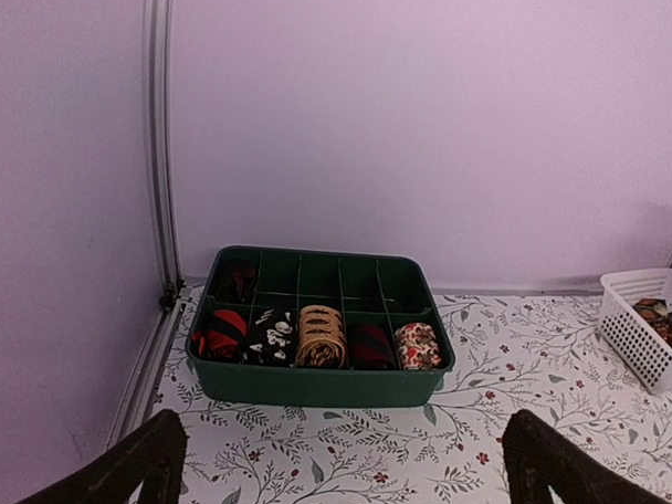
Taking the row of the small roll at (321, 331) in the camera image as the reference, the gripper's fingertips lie below it.
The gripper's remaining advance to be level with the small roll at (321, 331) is 28.1 cm.
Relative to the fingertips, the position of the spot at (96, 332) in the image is higher.
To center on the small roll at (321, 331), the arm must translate left.
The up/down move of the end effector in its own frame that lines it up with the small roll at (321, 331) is 18.6 cm down.
